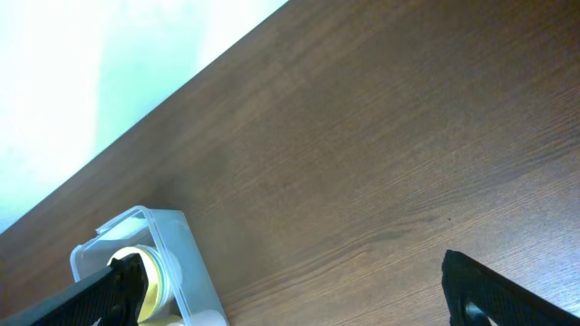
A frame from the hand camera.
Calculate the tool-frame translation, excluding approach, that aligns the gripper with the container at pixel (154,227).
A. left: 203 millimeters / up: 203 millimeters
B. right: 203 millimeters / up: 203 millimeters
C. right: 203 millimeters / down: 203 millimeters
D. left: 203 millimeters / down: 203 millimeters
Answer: D. left: 203 millimeters / down: 203 millimeters
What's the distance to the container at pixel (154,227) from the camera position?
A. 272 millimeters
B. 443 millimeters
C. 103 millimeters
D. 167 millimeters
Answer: B. 443 millimeters
